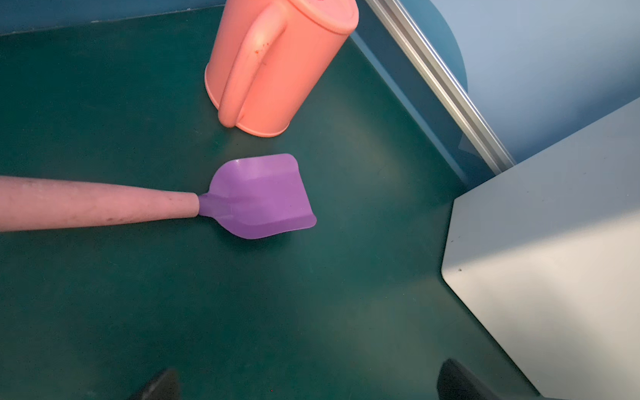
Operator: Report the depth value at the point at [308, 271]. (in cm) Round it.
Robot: 23 centimeters.
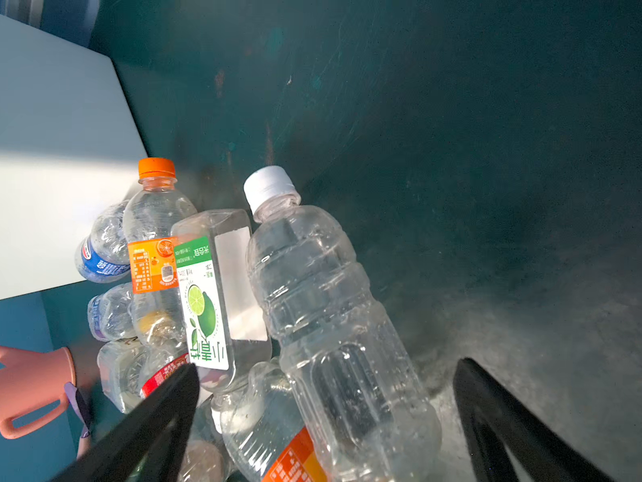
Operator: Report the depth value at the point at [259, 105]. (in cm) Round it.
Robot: 21 centimeters.
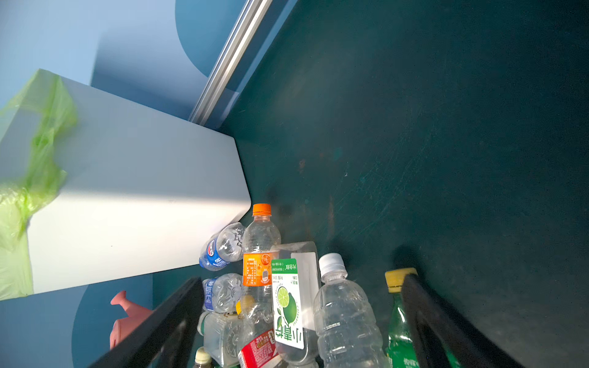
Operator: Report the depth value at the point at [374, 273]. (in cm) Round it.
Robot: 24 centimeters.
